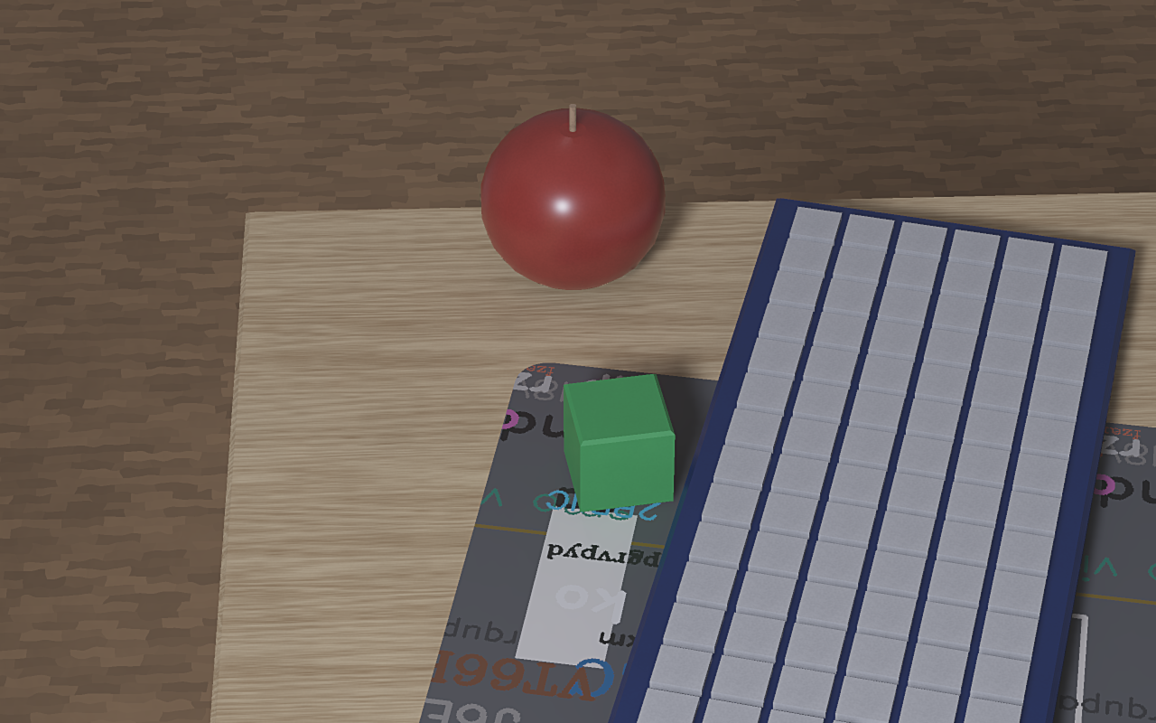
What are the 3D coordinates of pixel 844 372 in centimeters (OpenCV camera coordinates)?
(9.0, 0.4, 108.9)

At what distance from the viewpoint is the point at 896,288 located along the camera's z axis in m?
1.124

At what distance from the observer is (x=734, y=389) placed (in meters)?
1.088

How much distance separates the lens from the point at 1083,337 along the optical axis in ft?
3.621

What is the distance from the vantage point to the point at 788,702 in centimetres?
97.2

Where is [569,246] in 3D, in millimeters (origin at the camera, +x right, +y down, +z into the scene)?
(-3, -40, 1115)

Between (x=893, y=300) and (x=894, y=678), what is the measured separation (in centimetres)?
18.2

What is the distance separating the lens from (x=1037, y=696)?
38.49 inches

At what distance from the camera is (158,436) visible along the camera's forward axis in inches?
92.62

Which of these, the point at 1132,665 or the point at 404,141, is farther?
the point at 404,141

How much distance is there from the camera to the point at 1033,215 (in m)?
1.186

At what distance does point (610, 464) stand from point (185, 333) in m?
1.429

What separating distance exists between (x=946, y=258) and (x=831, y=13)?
5.434 feet

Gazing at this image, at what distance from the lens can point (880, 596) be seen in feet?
3.302

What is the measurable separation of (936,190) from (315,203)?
19.52 inches

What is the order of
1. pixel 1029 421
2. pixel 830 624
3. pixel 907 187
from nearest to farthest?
1. pixel 830 624
2. pixel 1029 421
3. pixel 907 187

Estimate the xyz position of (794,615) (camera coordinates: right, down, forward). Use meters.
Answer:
(0.067, 0.079, 1.004)

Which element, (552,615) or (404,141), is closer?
(552,615)

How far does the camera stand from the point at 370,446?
42.81 inches

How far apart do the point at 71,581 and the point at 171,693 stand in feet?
0.438

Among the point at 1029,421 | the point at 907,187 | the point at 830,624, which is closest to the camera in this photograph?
the point at 830,624

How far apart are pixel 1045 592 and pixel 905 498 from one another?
58 mm
